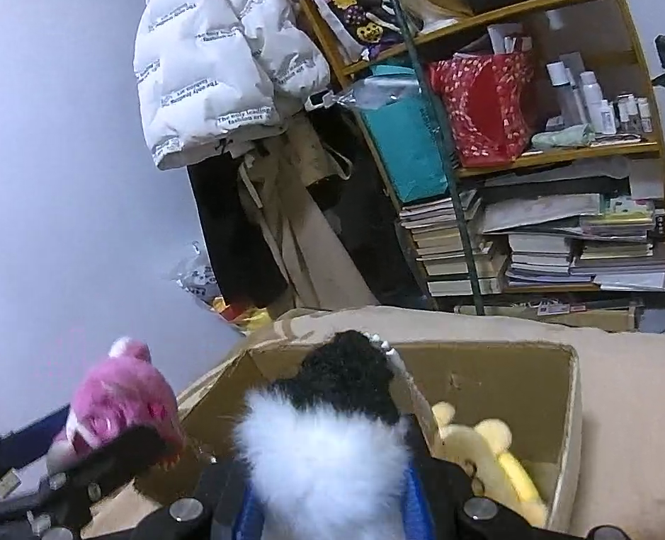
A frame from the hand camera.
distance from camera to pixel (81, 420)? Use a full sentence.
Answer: The z-distance from the camera to pixel (81, 420) is 14.2cm.
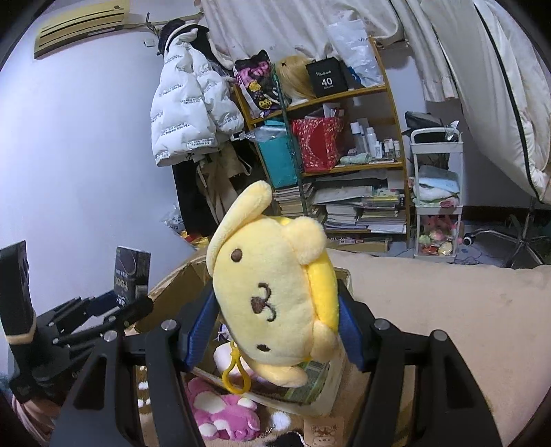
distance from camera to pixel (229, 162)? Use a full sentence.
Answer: The z-distance from the camera to pixel (229, 162) is 110.4cm.
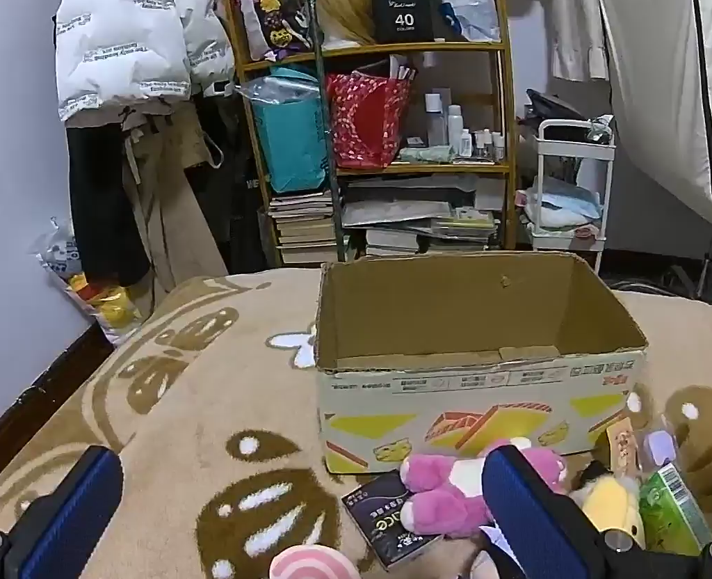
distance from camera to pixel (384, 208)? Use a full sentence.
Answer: The z-distance from the camera to pixel (384, 208) is 119.8cm.
